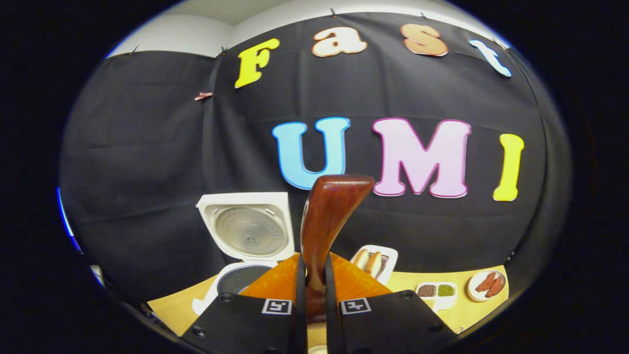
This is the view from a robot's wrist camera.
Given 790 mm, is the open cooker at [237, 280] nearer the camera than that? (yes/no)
Yes
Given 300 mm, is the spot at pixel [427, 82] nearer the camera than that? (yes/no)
No
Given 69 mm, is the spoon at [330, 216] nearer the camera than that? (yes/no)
No
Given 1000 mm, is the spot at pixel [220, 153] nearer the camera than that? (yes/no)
Yes
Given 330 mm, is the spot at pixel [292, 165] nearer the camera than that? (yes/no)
No
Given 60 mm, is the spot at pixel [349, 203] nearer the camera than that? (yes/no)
No
